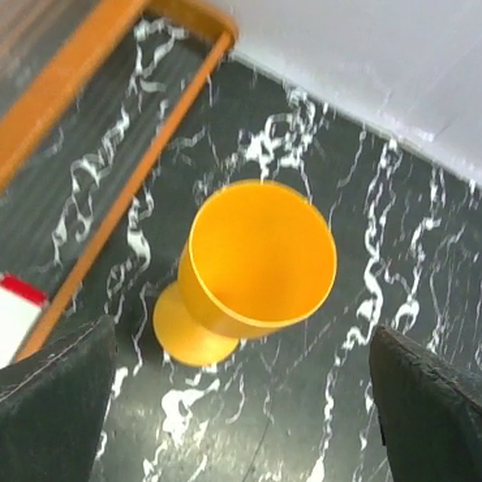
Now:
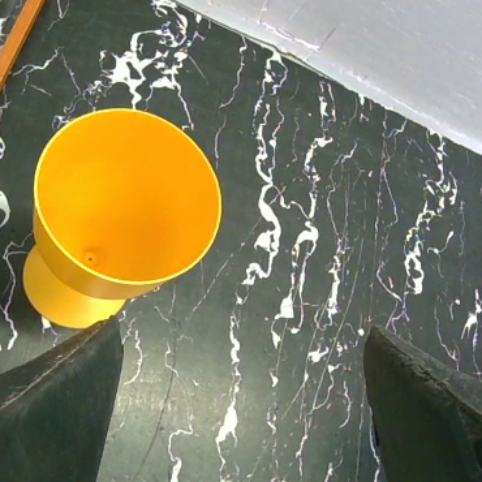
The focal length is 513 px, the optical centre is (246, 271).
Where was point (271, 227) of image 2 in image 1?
[374, 297]
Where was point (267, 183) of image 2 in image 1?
[374, 256]
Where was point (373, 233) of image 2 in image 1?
[474, 315]
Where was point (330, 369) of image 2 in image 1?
hidden
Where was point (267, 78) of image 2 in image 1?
[382, 163]
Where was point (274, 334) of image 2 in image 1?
[367, 398]
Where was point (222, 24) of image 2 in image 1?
[345, 114]
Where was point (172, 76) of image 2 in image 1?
[298, 156]
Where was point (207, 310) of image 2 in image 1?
[307, 366]
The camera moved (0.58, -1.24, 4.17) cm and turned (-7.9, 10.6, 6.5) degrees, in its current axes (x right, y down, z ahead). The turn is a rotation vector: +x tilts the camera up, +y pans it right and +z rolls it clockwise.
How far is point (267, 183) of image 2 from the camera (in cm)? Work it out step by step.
Match in image 1: (374, 256)
Lens distortion: small
Corrected for the turn = (374, 256) rotated by (7.9, -10.6, -6.5) degrees = (271, 177)
Shift in y = 177 - 183 = -6 px, too small to triangulate
Depth ~ 46.3 cm
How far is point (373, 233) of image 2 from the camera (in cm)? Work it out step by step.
Match in image 1: (474, 315)
Lens distortion: small
Corrected for the turn = (474, 315) rotated by (7.9, -10.6, -6.5) degrees = (367, 224)
Shift in y = 224 - 233 = -9 px, too small to triangulate
Depth ~ 50.5 cm
